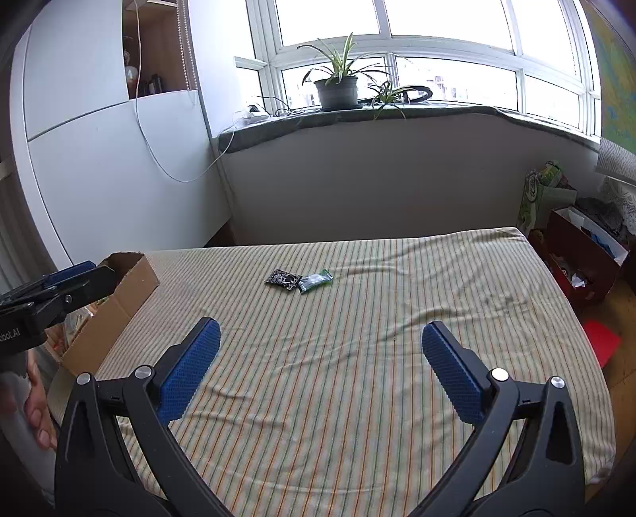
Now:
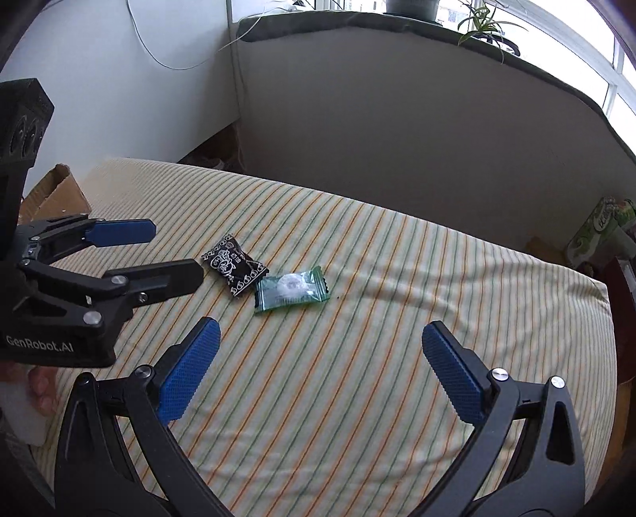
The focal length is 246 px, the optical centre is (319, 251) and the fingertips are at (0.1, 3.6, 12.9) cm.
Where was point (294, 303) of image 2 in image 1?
[318, 284]
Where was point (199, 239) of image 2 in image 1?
[259, 276]
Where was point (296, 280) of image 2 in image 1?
[316, 276]
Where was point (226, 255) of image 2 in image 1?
[279, 276]
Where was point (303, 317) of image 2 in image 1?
[323, 288]
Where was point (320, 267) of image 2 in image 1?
[325, 269]
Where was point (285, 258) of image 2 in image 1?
[307, 271]
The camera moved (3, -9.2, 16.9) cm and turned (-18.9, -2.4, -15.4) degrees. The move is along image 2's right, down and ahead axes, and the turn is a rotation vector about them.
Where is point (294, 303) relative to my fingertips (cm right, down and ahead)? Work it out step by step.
In image 1: (318, 284)
Lens distortion: small
Corrected for the turn = (318, 284) rotated by (18.9, 2.4, 15.4) degrees = (331, 203)
Shift in y = 203 − 303 = -100 px
Pixels from centre = 203 − 251 = -48 px
Depth = (focal length × move down − pixels from centre × move ahead) / shift = (246 × (-9.2) − (-48) × 16.9) / (-100) = (-2263.2 − (-811.2)) / (-100) = -1452 / (-100) = 14.5 cm
Right of the camera = (x − centre x) × depth / focal length = (294 − 319) × 14.5 / 246 = -1.5 cm
Down from the camera = (y − centre y) × depth / focal length = (303 − 251) × 14.5 / 246 = 3.1 cm
From the fingertips = (right, down, depth) − fingertips = (-1.5, 3.1, 14.5) − (0.1, 3.6, 12.9) = (-1.6, -0.5, 1.6) cm
Is that point where the fingertips would close? no
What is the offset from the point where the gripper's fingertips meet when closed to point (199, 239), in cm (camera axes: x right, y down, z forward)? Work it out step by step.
In image 1: (259, 276)
Lens distortion: too large to triangulate
Depth by eye ≈ 17.8 cm
Right of the camera ≈ -9.5 cm
Down from the camera ≈ -1.0 cm
From the fingertips = (right, down, depth) − fingertips = (-9.5, -1.0, 17.8) − (0.1, 3.6, 12.9) = (-9.6, -4.6, 4.9) cm
Is that point where the fingertips would close? no
